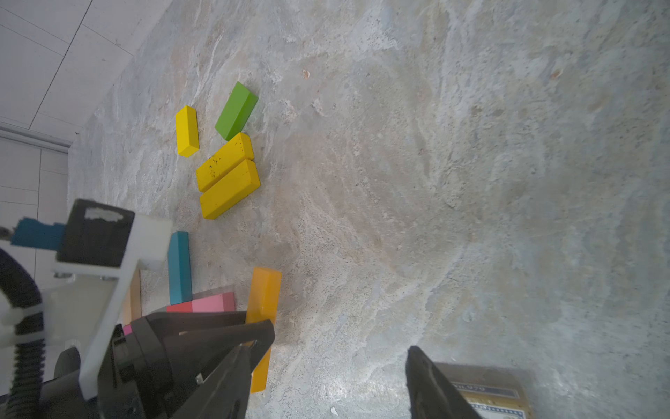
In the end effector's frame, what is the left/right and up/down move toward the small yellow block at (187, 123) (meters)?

The alignment correction needed for the small yellow block at (187, 123) in the end effector's frame is 0.197 m left and 0.056 m up.

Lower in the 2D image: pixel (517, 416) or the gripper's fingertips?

In the 2D image, pixel (517, 416) appears lower than the gripper's fingertips.

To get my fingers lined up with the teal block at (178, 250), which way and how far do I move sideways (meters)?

Roughly 0.201 m left for the teal block at (178, 250).

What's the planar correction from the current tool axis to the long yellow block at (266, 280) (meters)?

The in-plane displacement from the gripper axis to the long yellow block at (266, 280) amounts to 0.049 m left and 0.039 m down.

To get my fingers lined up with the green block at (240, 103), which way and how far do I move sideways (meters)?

Roughly 0.100 m left for the green block at (240, 103).

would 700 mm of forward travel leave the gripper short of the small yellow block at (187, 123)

Nope.

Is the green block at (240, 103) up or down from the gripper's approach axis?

In the gripper's own frame, the vertical direction toward the green block at (240, 103) is up.

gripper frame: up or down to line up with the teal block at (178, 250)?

In the end effector's frame, the vertical direction toward the teal block at (178, 250) is down.

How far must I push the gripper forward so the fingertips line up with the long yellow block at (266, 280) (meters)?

Approximately 0.090 m.

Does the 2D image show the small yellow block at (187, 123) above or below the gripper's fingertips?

In the 2D image, the small yellow block at (187, 123) is above the gripper's fingertips.

